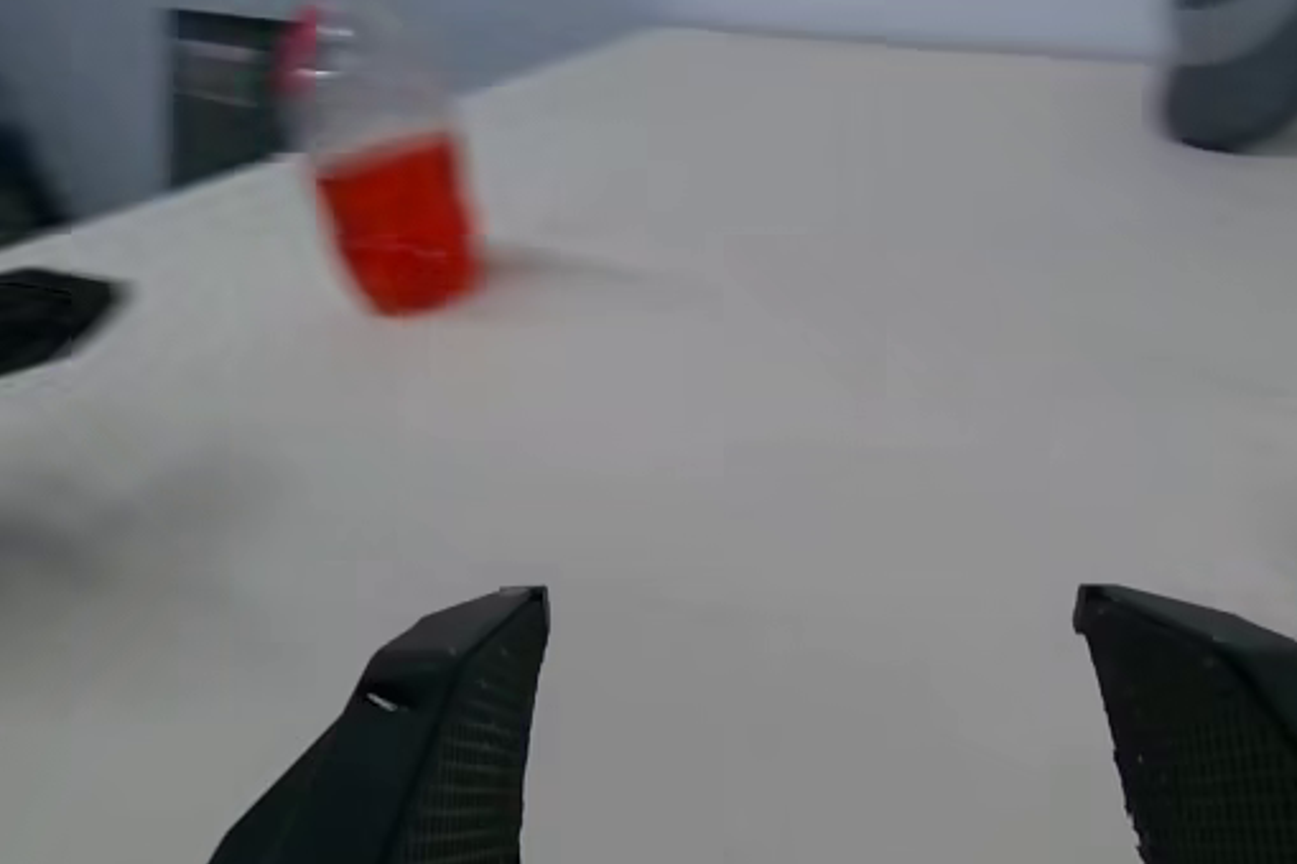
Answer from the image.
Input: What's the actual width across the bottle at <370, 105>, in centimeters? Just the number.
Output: 6.2
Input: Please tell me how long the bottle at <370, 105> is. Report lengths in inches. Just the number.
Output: 5.0
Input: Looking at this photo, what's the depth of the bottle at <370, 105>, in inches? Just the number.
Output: 15.9
